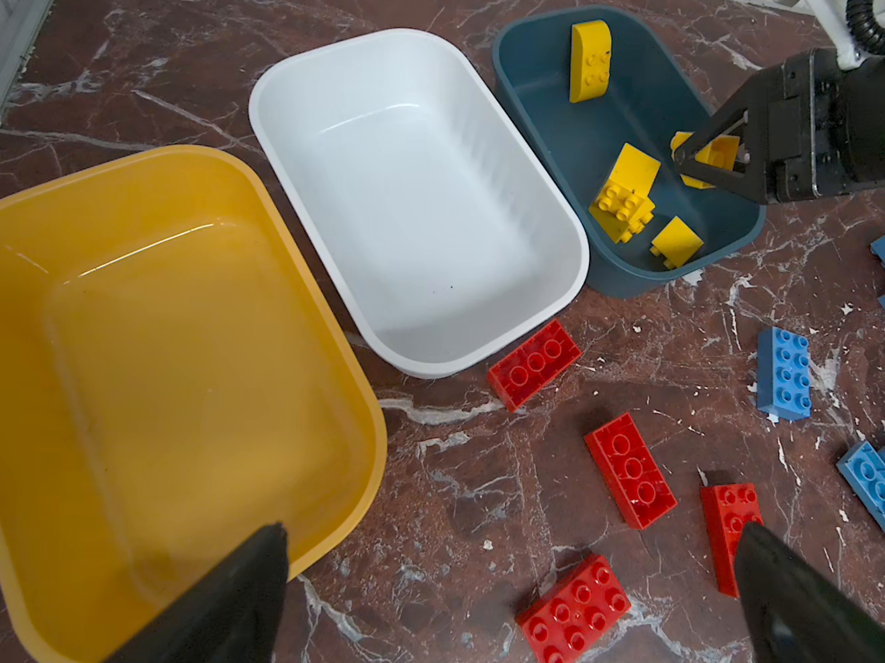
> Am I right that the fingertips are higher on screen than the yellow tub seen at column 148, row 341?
No.
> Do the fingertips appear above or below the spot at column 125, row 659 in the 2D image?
In the 2D image, the fingertips are above the spot at column 125, row 659.
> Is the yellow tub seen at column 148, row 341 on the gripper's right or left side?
My answer: left.
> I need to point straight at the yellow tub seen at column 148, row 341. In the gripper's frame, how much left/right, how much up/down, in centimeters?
Go 23.1 cm to the left and 6.8 cm down.
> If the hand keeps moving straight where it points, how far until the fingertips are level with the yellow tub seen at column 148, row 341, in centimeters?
Roughly 19.0 cm.
